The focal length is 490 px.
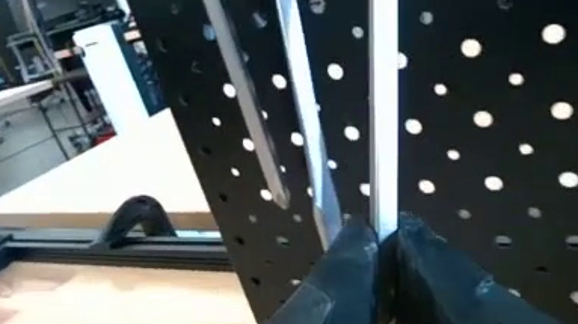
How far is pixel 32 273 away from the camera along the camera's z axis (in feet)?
1.67

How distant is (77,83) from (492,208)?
137.99 inches

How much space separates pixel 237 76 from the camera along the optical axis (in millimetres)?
183

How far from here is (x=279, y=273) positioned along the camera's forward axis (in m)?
0.25

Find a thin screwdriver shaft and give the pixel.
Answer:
[381, 70]

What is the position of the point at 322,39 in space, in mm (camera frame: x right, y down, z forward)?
(13, -45, 181)

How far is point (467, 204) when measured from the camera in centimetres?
18.1

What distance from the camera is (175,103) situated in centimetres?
23.0

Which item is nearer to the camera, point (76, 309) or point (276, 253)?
point (276, 253)

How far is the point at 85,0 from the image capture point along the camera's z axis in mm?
3721

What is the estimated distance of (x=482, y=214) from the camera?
0.590ft

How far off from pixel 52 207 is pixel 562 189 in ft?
2.21

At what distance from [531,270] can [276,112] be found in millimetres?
118

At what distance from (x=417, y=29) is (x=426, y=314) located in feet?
0.37

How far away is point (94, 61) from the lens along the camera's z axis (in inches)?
70.67

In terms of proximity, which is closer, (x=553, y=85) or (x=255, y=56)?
(x=553, y=85)

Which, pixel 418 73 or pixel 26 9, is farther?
pixel 26 9

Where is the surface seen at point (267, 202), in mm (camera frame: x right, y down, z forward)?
(-9, 19, 228)
